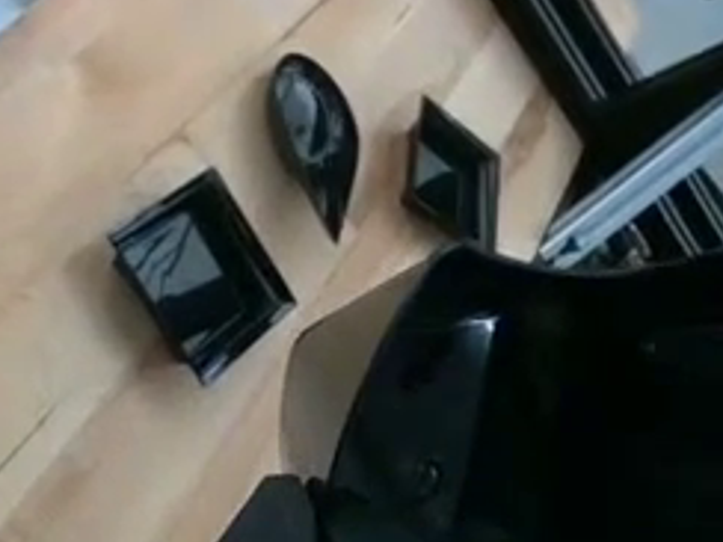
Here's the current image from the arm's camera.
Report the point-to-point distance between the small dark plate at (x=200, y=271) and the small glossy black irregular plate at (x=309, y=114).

0.104 metres

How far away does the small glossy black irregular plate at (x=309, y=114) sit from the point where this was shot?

0.416 metres

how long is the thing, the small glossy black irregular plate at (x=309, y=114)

0.067 metres

